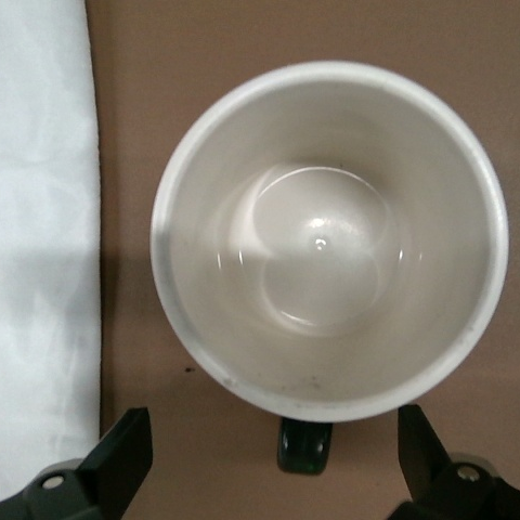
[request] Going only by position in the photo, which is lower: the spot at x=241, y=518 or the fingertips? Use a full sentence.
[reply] In the photo, the spot at x=241, y=518 appears lower than the fingertips.
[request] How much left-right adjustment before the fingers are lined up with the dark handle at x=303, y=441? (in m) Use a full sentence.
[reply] Measured sideways from the fingers, the position of the dark handle at x=303, y=441 is 0.011 m to the right.
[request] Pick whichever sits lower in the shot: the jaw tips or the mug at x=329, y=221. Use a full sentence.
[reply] In the shot, the jaw tips appear lower than the mug at x=329, y=221.
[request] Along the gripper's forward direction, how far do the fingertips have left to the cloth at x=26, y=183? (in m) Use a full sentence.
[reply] To be level with the cloth at x=26, y=183, the gripper must still advance 0.041 m.
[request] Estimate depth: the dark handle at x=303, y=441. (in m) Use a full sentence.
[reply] The depth at the dark handle at x=303, y=441 is 0.134 m.
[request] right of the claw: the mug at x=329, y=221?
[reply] yes
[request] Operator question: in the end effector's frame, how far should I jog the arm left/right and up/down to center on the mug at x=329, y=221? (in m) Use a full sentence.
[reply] To line the gripper up with the mug at x=329, y=221 in its own frame, it should move 0.023 m to the right and 0.074 m up.
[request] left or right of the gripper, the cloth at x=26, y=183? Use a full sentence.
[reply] To reach the cloth at x=26, y=183, the hand has to go left.
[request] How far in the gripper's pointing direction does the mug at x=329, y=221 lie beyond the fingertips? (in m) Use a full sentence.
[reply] Along the tool axis, the mug at x=329, y=221 sits beyond the tool tip by 0.032 m.
